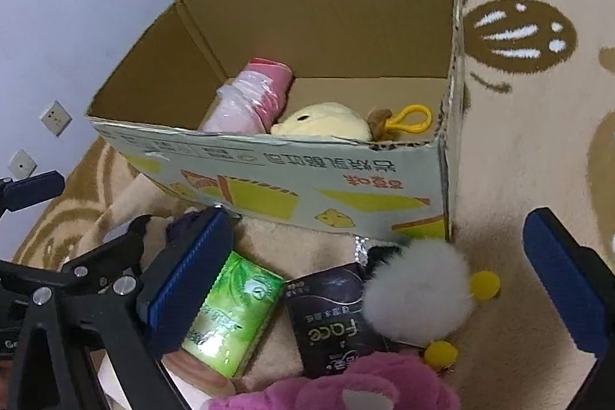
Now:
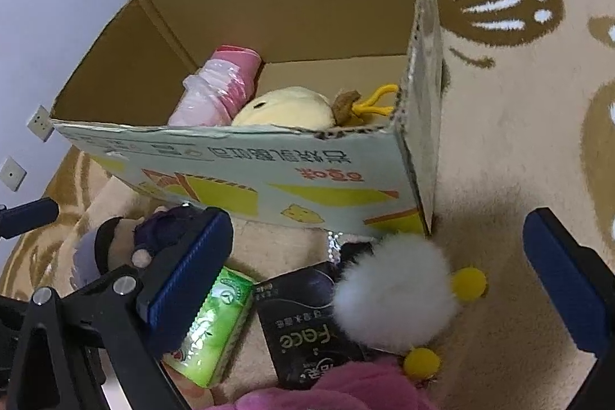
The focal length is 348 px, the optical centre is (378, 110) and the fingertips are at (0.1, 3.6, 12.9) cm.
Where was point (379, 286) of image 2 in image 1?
[406, 284]
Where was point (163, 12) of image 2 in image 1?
[200, 22]
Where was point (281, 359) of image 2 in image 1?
[308, 351]
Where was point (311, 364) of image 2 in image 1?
[337, 356]
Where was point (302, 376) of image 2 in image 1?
[328, 367]
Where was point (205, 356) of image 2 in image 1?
[234, 348]
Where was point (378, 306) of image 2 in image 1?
[404, 301]
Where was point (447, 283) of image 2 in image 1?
[466, 284]
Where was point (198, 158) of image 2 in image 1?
[249, 163]
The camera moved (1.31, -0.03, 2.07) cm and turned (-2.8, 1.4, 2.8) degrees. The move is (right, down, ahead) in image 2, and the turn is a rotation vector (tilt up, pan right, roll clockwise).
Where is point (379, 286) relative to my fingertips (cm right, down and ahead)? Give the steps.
Same point in image 1: (406, 284)
Lens distortion: too large to triangulate
Depth by eye ≈ 13.6 cm
Right of the camera ≈ 0.1 cm
Down from the camera ≈ 7.6 cm
From the fingertips = (right, down, depth) − fingertips = (0.1, 7.6, 13.6) − (0.1, 3.6, 12.9) = (0.0, 4.0, 0.7) cm
Between the fingers? no
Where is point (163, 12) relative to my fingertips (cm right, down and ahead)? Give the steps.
Same point in image 1: (200, 22)
Lens distortion: too large to triangulate
Depth by eye ≈ 25.6 cm
Right of the camera ≈ -19.0 cm
Down from the camera ≈ -8.7 cm
From the fingertips = (right, down, depth) − fingertips = (-19.0, -8.7, 25.6) − (0.1, 3.6, 12.9) = (-19.1, -12.3, 12.7) cm
Between the fingers? no
